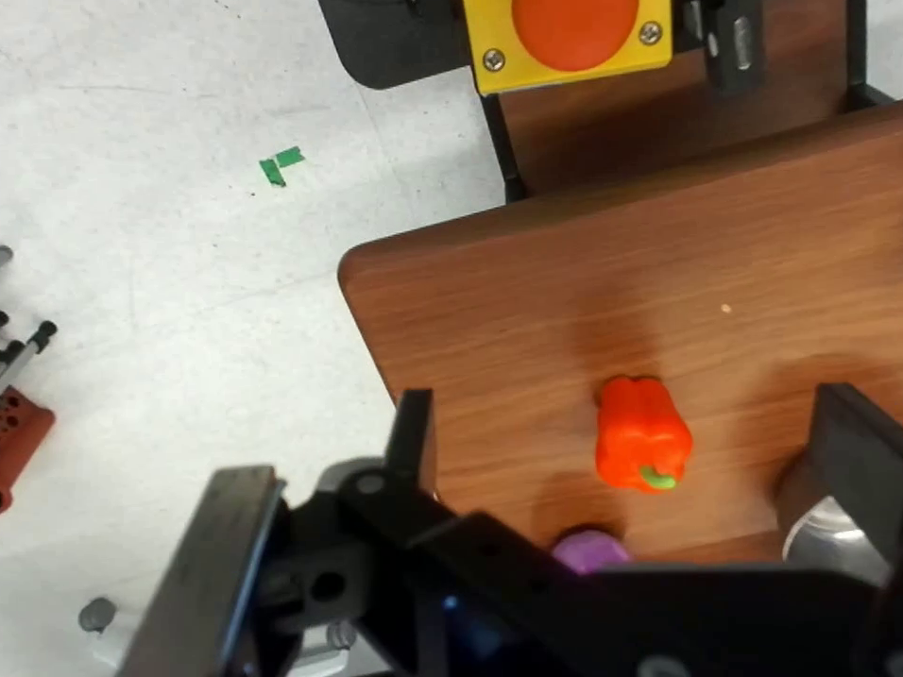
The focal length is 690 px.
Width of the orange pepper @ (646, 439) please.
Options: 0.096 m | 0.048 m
0.048 m
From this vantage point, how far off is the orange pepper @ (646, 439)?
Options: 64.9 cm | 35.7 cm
35.7 cm
